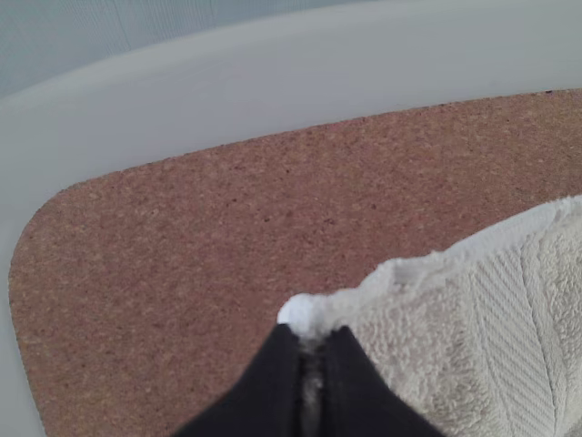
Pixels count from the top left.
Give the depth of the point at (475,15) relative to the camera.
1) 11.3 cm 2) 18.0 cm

2

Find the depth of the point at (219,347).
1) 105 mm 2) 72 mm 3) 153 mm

3

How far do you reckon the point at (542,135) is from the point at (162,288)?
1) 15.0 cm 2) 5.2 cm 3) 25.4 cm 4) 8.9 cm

1

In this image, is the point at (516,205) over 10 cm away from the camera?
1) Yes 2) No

1

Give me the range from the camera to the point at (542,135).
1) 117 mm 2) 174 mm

2

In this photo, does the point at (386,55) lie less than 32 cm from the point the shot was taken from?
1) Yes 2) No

1

